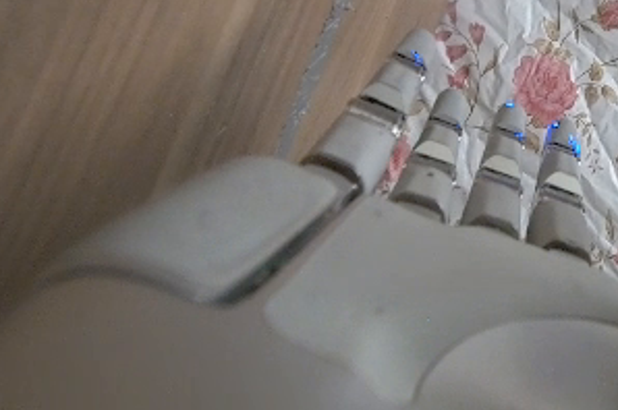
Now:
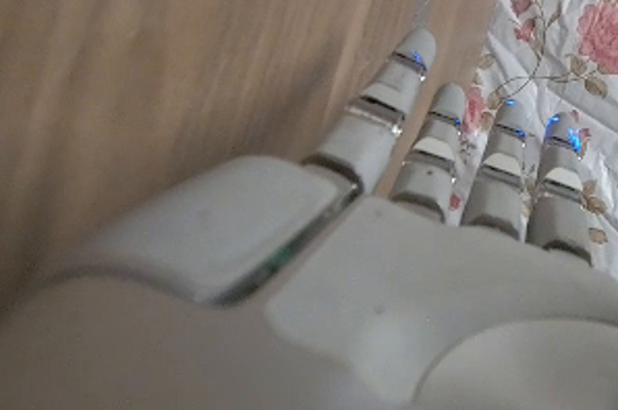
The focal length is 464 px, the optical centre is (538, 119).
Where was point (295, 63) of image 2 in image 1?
[96, 140]
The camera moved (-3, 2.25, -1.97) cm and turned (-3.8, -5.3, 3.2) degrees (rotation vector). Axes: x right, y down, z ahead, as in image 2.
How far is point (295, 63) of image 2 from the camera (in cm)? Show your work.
Match in image 1: (96, 140)
Lens distortion: small
With the camera's turn undone = (96, 140) rotated by (3.8, 5.3, -3.2) degrees = (173, 130)
Parallax in x = 173 - 295 = -122 px
Pixels from centre = 173 - 538 = -365 px
Depth = (focal length * move right - pixels from centre * move ahead) / parallax = (464 * (-3) - (-365) * (-1.97)) / (-122) = (-1392 - 719.05) / (-122) = -2111.05 / (-122) = 17.3 cm
